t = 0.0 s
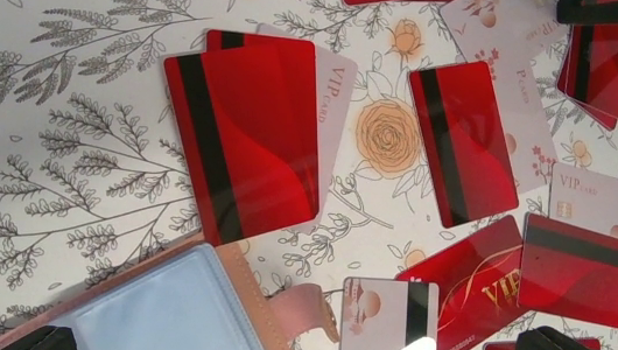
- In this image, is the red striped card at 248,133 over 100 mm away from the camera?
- yes
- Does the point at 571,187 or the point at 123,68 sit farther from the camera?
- the point at 571,187
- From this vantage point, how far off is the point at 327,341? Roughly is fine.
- 239 mm
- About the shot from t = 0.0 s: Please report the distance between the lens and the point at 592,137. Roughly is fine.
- 322 mm
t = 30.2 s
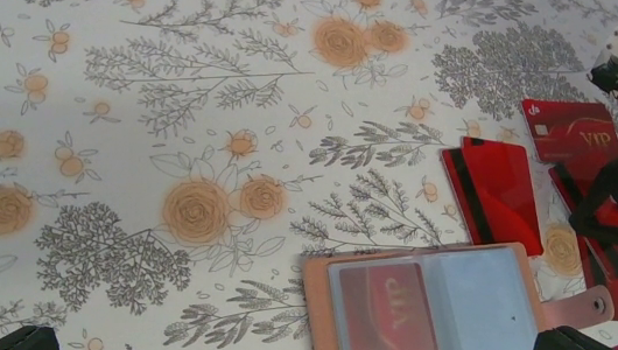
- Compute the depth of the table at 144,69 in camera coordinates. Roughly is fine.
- 328 mm
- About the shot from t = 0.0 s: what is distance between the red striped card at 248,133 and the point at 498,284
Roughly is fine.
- 161 mm
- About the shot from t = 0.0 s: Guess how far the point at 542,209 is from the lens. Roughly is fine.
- 299 mm
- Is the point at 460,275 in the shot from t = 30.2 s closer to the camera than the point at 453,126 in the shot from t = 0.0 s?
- no
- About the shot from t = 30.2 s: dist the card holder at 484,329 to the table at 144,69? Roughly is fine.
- 272 mm
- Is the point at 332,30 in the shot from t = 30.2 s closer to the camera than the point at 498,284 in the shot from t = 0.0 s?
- no
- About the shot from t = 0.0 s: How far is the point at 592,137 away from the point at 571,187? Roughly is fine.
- 39 mm
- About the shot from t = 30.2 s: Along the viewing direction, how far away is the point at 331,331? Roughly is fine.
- 289 mm
